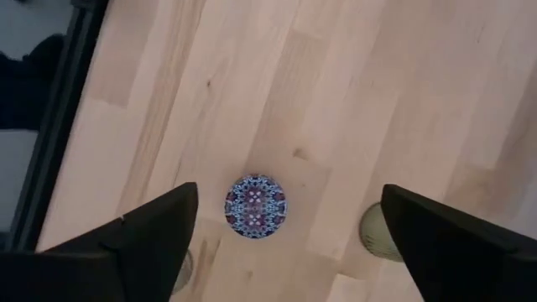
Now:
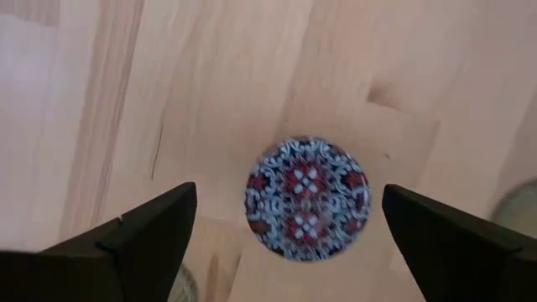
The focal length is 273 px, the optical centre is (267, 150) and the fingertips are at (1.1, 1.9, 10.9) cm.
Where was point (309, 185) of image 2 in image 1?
[256, 198]
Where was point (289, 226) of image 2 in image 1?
[246, 219]
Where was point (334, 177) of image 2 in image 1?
[268, 195]
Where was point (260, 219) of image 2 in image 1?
[232, 215]
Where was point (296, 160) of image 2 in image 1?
[251, 186]
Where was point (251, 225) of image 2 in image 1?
[227, 218]
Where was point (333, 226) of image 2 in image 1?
[268, 219]
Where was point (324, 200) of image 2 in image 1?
[263, 206]
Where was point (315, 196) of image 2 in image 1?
[259, 204]
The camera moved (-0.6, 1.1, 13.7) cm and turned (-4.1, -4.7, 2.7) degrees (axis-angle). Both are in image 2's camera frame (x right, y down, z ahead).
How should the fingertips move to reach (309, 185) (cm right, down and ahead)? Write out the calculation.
In image 1: (256, 198)
Lens distortion: small
Without the rotation = (256, 198) rotated by (4.1, 4.7, -2.7) degrees = (280, 178)
Disparity in x = 280 - 309 = -29 px
Pixels from centre = 280 - 267 = 13 px
Depth = (focal length · move right - pixels from centre · move ahead) / disparity = (273 · (-0.6) - 13 · 13.7) / (-29) = (-163.8 - 178.1) / (-29) = -341.9 / (-29) = 11.8 cm
Right of the camera = (x - centre x) · depth / focal length = (309 - 267) · 11.8 / 273 = 1.8 cm
Down from the camera = (y - centre y) · depth / focal length = (185 - 150) · 11.8 / 273 = 1.5 cm
Offset = (right, down, depth) - fingertips = (1.8, 1.5, 11.8) - (1.1, 1.9, 10.9) = (0.7, -0.4, 0.9) cm
Is that point where the fingertips would close? maybe
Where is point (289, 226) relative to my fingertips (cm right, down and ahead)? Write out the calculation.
In image 1: (246, 219)
Lens distortion: small
Without the rotation = (246, 219) rotated by (4.1, 4.7, -2.7) degrees = (271, 199)
Disparity in y = 199 - 226 = -27 px
Pixels from centre = 199 - 150 = 49 px
Depth = (focal length · move down - pixels from centre · move ahead) / disparity = (273 · 1.1 - 49 · 13.7) / (-27) = (300.3 - 671.3) / (-27) = -371 / (-27) = 13.7 cm
Right of the camera = (x - centre x) · depth / focal length = (289 - 267) · 13.7 / 273 = 1.1 cm
Down from the camera = (y - centre y) · depth / focal length = (226 - 150) · 13.7 / 273 = 3.8 cm
Offset = (right, down, depth) - fingertips = (1.1, 3.8, 13.7) - (1.1, 1.9, 10.9) = (0.0, 1.9, 2.8) cm
Is that point where the fingertips would close? no
